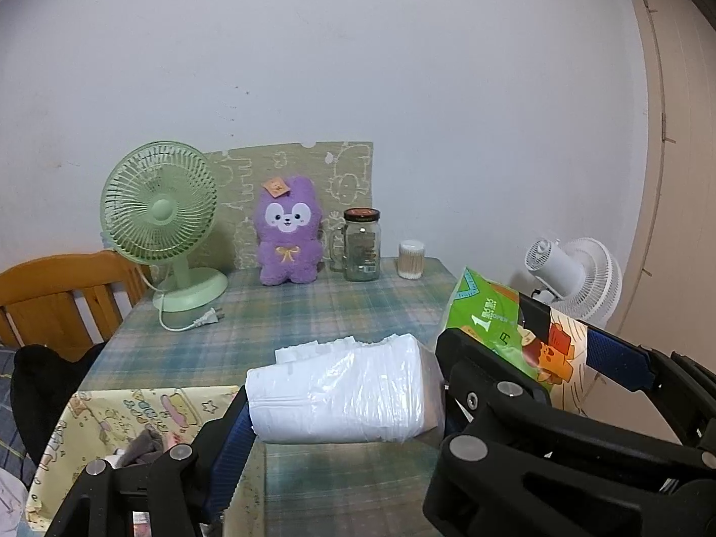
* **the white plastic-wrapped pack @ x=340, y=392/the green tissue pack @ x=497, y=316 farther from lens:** green tissue pack
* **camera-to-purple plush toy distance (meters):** 0.59
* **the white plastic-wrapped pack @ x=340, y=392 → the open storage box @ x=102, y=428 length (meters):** 0.32
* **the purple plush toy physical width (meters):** 0.13
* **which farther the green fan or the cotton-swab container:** cotton-swab container
